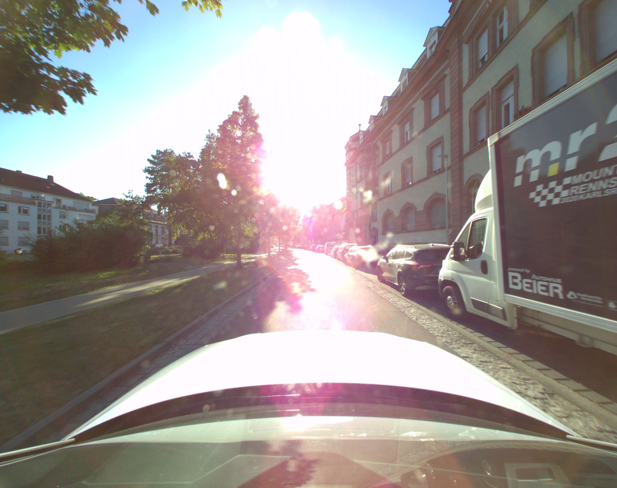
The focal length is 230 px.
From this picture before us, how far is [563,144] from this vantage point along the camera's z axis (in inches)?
91.8

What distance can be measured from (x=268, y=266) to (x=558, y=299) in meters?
13.9

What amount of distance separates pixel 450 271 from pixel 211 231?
109ft

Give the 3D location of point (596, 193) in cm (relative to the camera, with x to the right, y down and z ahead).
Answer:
(257, -43, 209)

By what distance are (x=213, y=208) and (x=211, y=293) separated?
20.4 ft

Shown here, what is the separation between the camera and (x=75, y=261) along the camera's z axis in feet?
33.4

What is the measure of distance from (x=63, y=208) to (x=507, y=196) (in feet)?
235

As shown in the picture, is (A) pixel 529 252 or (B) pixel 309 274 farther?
(B) pixel 309 274

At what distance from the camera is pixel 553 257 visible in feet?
8.19

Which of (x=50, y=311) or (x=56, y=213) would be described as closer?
(x=50, y=311)

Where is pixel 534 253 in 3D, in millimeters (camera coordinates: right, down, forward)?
(2596, 128, 2704)

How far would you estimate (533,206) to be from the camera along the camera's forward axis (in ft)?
8.85

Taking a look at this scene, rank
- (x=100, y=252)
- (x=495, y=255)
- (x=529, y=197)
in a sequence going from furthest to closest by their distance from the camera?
(x=100, y=252)
(x=495, y=255)
(x=529, y=197)

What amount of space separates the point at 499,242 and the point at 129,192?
68028mm

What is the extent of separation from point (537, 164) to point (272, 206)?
2085 centimetres

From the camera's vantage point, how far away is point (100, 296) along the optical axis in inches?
250

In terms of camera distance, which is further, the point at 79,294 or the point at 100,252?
the point at 100,252

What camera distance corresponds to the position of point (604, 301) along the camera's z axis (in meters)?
2.06

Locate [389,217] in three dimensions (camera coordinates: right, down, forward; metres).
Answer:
(8.70, -2.79, 26.31)

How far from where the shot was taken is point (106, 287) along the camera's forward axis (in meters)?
7.78

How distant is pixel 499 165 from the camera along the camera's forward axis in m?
3.13

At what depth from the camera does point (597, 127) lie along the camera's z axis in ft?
6.76

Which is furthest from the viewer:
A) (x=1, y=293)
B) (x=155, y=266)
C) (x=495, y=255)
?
(x=155, y=266)
